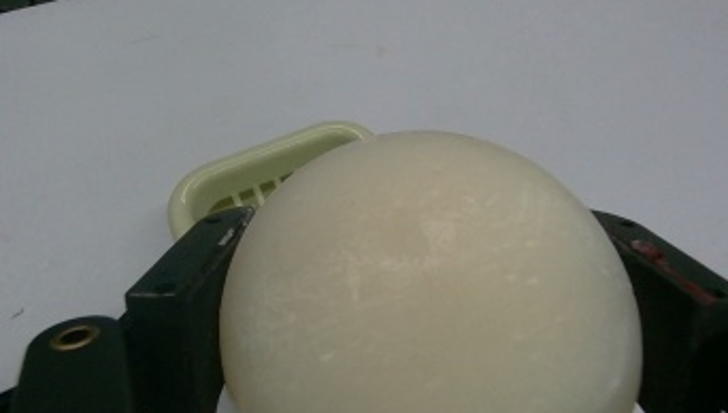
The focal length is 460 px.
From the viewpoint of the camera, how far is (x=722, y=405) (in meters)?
0.068

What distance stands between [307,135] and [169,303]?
0.125 metres

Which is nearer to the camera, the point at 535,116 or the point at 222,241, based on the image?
the point at 222,241

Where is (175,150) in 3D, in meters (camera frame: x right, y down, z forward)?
(-0.089, -0.027, 0.216)

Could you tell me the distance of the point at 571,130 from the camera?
23.4 cm

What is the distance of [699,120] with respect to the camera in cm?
24.2

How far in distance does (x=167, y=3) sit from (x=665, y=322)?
29.5 centimetres

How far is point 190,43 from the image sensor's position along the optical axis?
25.5cm

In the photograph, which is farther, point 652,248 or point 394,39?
point 394,39

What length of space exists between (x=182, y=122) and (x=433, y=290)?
196 millimetres

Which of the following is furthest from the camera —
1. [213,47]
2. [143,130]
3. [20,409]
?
[213,47]

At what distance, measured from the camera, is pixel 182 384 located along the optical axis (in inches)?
2.66

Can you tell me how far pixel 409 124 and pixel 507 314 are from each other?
0.578ft

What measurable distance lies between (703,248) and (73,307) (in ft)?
0.863

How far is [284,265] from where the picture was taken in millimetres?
70

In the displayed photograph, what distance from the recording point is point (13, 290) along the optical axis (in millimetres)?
178

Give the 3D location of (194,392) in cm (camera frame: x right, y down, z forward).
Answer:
(-2.5, 2.8, 6.8)

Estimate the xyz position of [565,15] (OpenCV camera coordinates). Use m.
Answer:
(0.125, -0.118, 0.285)

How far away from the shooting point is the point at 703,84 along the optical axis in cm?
25.8

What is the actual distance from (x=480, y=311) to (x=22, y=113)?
0.250 meters

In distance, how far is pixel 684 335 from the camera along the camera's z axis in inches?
2.67

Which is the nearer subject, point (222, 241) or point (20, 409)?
point (20, 409)

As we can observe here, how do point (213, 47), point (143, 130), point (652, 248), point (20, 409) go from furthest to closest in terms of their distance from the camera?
point (213, 47), point (143, 130), point (652, 248), point (20, 409)
